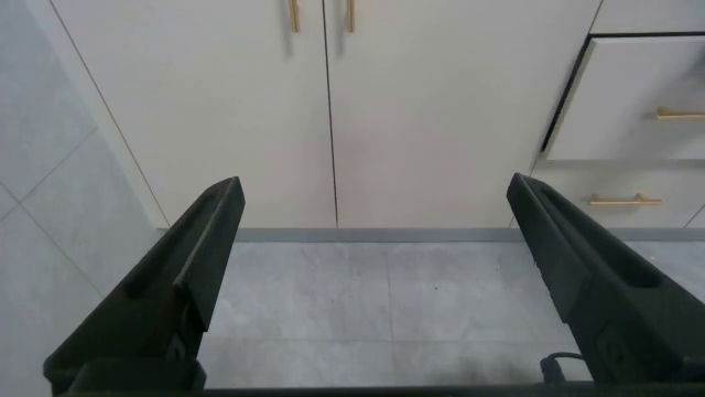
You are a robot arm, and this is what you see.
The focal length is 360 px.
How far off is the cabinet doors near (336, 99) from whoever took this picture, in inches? Close to 25.7 in.
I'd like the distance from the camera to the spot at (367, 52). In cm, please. Looks like 59.1 cm.
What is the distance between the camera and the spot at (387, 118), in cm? About 67.8 cm.
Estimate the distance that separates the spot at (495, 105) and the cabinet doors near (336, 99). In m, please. About 0.294 m apart.
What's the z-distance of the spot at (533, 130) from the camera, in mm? I'd say 697 mm.
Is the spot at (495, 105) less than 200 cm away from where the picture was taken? Yes
